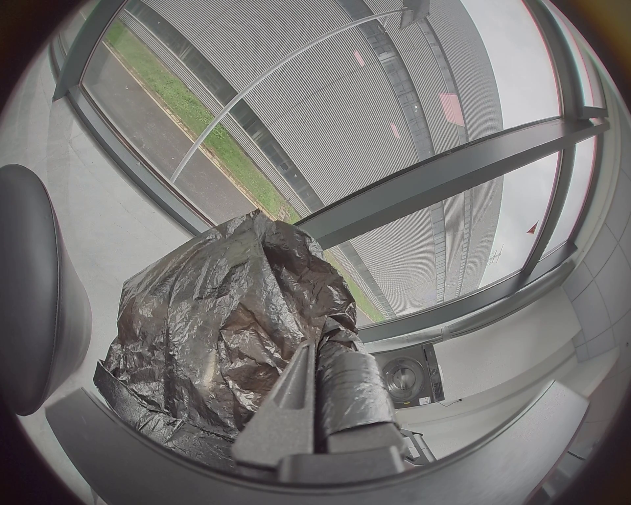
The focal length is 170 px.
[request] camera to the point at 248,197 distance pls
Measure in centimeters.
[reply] I'd estimate 69.7 centimeters.
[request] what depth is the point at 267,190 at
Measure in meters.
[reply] I'd estimate 0.688 meters.
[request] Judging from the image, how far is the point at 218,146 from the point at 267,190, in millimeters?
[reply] It comes to 265 millimeters.
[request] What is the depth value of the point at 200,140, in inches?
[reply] Around 18.6 inches.
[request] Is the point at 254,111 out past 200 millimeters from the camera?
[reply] yes
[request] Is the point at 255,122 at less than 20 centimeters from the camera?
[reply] no
